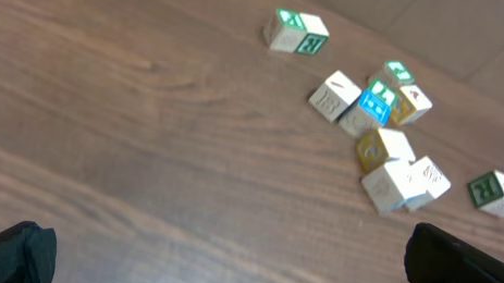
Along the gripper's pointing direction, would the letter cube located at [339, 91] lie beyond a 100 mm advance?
yes
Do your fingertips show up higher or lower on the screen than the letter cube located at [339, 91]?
lower
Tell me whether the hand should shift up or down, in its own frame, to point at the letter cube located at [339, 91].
down
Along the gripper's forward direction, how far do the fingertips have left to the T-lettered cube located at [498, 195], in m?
0.188 m
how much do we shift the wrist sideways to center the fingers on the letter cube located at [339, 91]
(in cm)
10.9 cm right
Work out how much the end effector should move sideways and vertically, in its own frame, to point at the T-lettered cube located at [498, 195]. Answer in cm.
25.7 cm right / 13.3 cm down
